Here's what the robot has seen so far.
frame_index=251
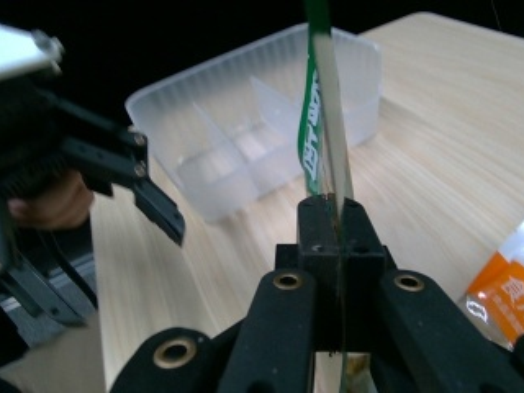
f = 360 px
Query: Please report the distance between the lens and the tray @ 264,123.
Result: It's about 45.4 centimetres away.
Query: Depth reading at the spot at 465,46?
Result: About 48.3 centimetres.
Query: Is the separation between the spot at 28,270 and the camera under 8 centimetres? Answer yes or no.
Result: no
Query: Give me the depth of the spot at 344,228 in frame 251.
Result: 8.2 centimetres from the camera.
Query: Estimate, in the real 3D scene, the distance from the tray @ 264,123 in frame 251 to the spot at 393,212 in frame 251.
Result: That's roughly 21.5 centimetres.
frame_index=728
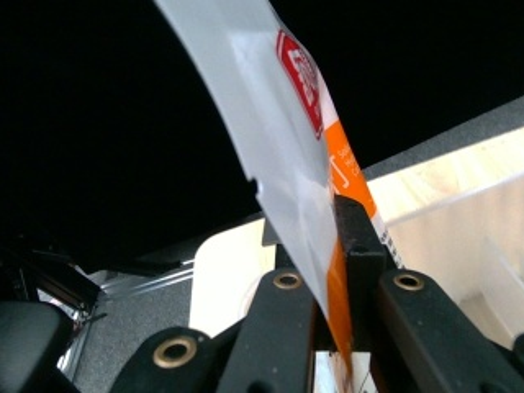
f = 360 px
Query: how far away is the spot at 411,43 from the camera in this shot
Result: 78.5 centimetres.
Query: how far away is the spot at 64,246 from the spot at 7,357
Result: Estimated: 89.3 centimetres.
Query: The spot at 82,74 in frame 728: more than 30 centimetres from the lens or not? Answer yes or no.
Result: yes
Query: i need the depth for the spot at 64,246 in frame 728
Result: I'd estimate 109.6 centimetres.
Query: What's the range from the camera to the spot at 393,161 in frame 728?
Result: I'd estimate 101.1 centimetres.
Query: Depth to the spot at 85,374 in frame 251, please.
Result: Roughly 36.7 centimetres from the viewpoint.
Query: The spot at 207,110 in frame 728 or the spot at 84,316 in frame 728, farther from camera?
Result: Farther: the spot at 84,316 in frame 728
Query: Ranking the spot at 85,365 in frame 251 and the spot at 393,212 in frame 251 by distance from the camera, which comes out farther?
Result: The spot at 85,365 in frame 251 lies farther out.
